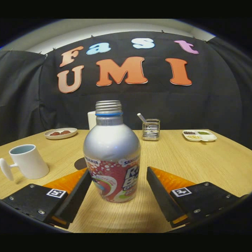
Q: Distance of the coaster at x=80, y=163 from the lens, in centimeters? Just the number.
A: 32.2
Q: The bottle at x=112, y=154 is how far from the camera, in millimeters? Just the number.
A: 115
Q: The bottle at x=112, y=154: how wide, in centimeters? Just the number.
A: 6.5
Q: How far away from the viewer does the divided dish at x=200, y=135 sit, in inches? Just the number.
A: 17.9
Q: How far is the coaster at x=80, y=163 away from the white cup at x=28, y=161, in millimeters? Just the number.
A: 158
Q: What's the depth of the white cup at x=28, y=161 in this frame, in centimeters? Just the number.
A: 20.2
